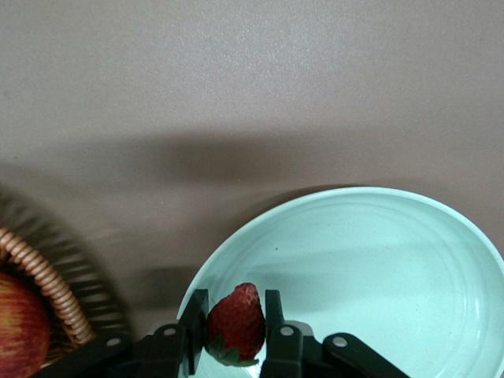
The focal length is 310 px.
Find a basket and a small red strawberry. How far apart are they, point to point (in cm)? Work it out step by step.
Basket: pixel (43, 272), depth ≈ 14.2 cm
Small red strawberry: pixel (237, 324), depth ≈ 13.9 cm
Difference in the image plane ≈ 9.4 cm
Depth difference = 14.2 - 13.9 = 0.3 cm
Total distance = √(difference in the image plane² + depth difference²) = √(9.4² + 0.3²) = 9.4 cm
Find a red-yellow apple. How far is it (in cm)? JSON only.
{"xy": [16, 326], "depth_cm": 13.7}
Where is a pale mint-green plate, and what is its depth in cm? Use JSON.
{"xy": [378, 261], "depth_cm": 18.4}
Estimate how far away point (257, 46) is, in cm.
15.3
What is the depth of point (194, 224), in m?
0.176
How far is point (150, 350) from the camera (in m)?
0.105
